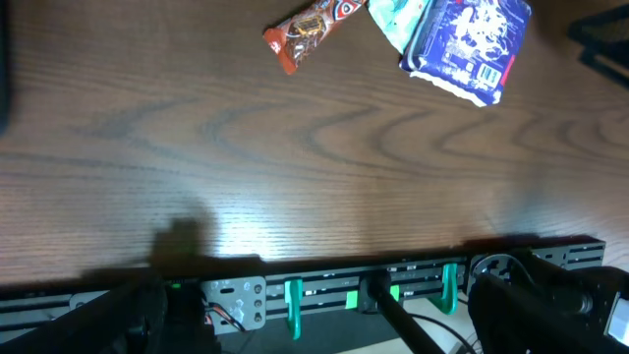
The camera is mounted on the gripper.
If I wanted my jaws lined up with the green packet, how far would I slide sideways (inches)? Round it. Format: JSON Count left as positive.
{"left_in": -4}
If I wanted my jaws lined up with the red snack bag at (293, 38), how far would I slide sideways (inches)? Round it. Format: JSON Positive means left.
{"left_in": 1}
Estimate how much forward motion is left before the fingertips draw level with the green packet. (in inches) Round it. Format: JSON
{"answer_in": 13}
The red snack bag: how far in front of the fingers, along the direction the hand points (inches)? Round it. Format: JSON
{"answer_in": 12}
